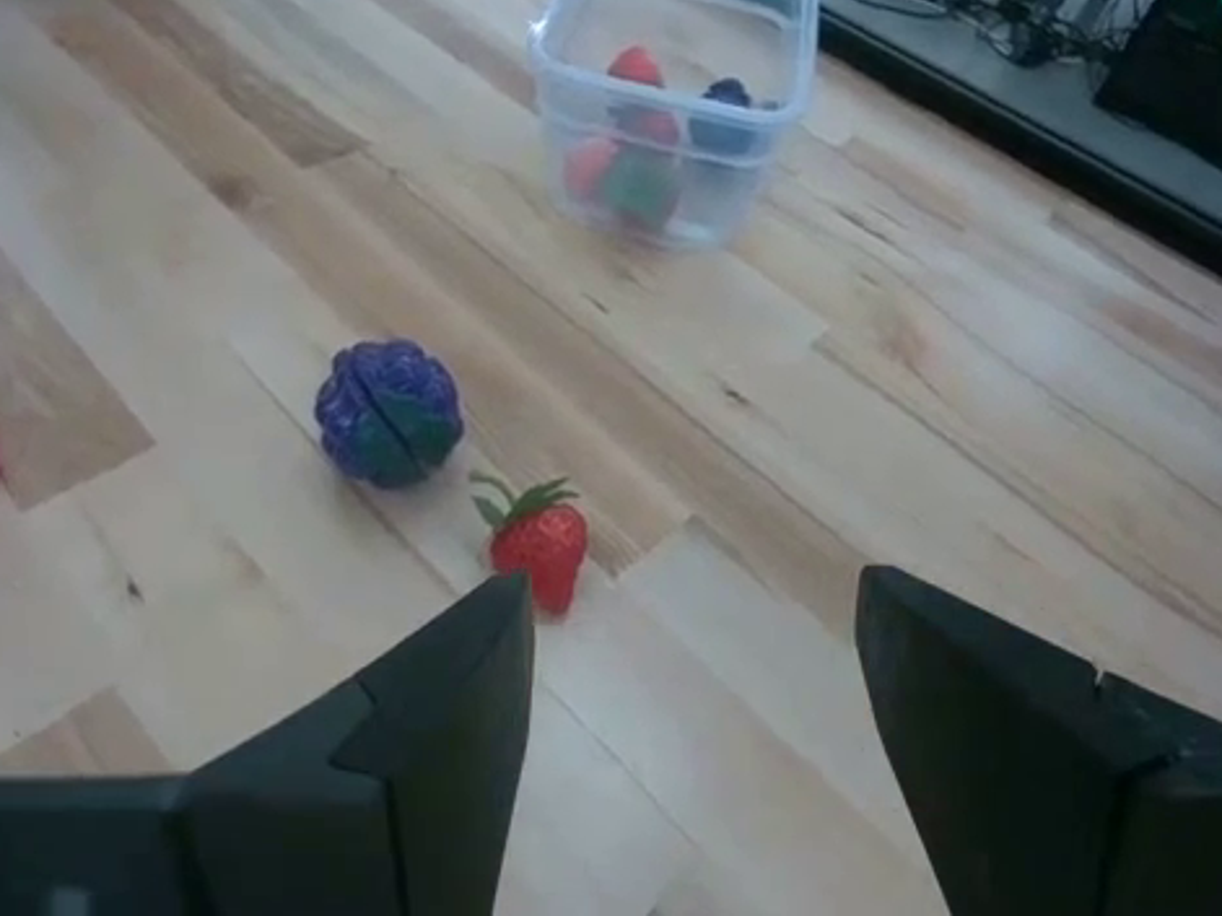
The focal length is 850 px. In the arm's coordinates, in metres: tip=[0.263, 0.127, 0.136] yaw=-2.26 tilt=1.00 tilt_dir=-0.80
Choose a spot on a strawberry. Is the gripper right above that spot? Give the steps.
Strawberry: pixel (538, 543)
Where the gripper would land: (555, 853)
Error right in the image ≈ -0.012 m
Error up in the image ≈ 0.086 m
Image right, in the arm's axes = (cos(yaw), sin(yaw)) = (cos(-2.26), sin(-2.26)) = (-0.636, -0.772)
Image up, in the arm's axes = (-sin(yaw), cos(yaw)) = (0.772, -0.636)
Move = error right × image right + error up × image up = -0.012 × (-0.636, -0.772) + 0.086 × (0.772, -0.636) = (0.074, -0.045) m
Goal = tip + move = (0.263, 0.127) + (0.074, -0.045) = (0.337, 0.082) m
Length of the move = √(0.074² + (-0.045)²) = 0.087 m
Lined up (within 0.02 m)? 0.087 ≥ 0.02, so no
